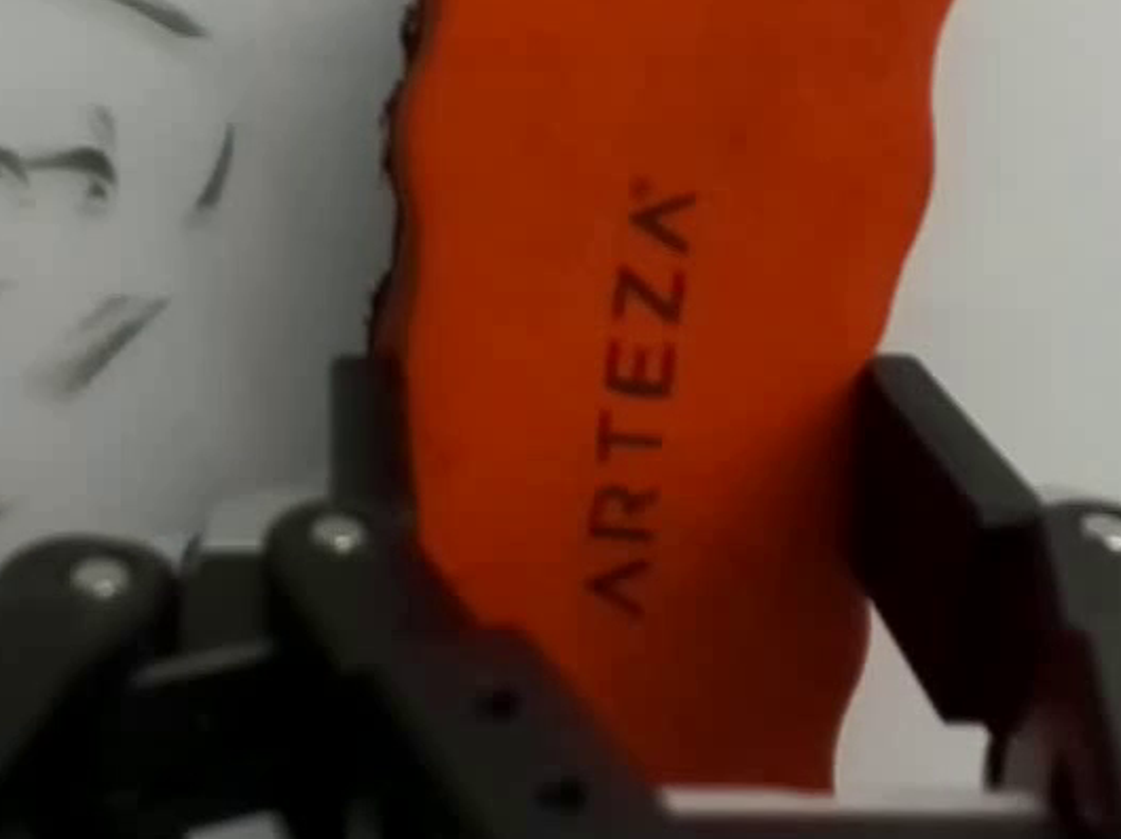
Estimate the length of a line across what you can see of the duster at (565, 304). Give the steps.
True size ≈ 4.8 cm
Edges: (397, 284), (876, 341)
Apparent size = √((876 − 397)² + (341 − 284)²) = 482 px
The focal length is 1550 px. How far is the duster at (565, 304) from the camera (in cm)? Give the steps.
Depth = focal length × true size / apparent size = 1550 × 4.8 / 482 = 15.4 cm
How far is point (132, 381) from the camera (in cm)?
21.2
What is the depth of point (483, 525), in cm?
15.6
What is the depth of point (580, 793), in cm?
8.8
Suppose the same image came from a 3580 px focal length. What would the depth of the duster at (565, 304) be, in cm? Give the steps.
Depth = focal length × true size / apparent size = 3580 × 4.8 / 482 = 35.7 cm
